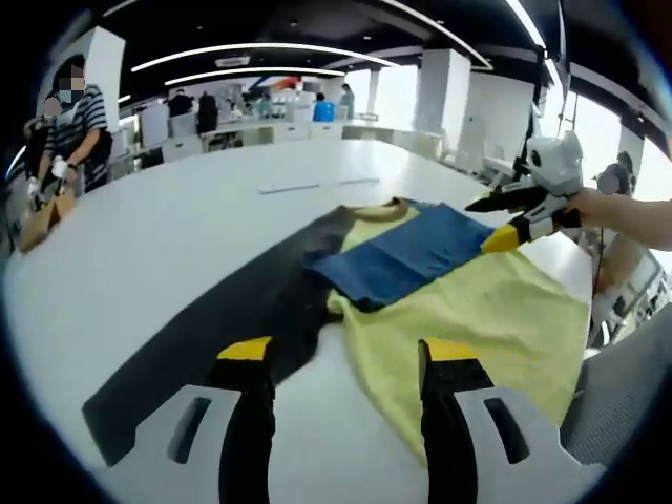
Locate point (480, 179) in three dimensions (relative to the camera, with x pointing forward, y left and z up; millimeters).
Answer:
(2184, -1581, 814)

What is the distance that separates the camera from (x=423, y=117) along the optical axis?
11.594 feet

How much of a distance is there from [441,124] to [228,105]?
17.418ft

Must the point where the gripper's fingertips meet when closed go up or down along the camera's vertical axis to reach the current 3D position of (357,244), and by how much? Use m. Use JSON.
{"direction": "up", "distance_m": 0.056}

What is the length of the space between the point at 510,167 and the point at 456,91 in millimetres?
2528

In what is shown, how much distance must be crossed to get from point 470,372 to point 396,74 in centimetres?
608.9

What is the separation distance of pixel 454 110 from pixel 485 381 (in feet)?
14.794

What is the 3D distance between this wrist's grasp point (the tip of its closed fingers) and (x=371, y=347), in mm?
68

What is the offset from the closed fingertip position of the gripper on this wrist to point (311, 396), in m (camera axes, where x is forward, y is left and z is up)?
(0.015, 0.023, -0.061)

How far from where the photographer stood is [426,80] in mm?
3115

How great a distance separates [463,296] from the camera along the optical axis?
0.759 ft

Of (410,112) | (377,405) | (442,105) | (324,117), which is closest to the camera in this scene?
(377,405)

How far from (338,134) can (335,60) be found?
4.503 metres

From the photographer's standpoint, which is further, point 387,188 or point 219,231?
point 387,188

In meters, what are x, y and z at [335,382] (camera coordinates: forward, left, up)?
(0.151, 0.008, -0.104)

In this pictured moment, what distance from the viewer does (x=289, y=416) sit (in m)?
0.124

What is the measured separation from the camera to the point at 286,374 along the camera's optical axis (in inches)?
5.95

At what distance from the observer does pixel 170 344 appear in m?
0.141

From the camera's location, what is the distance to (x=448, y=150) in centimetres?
315.3

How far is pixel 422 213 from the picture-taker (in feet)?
1.270

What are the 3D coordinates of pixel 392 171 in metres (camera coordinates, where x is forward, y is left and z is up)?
(0.625, -0.138, 0.227)

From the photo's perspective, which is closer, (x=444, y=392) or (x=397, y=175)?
(x=444, y=392)

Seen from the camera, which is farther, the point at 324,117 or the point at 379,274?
the point at 324,117

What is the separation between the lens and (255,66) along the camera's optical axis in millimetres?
4157

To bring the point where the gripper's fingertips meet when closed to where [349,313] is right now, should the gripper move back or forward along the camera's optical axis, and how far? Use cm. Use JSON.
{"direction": "forward", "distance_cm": 7.3}

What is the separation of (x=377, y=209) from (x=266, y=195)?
8.59 inches

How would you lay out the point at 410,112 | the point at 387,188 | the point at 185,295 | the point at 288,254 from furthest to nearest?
the point at 410,112, the point at 387,188, the point at 288,254, the point at 185,295
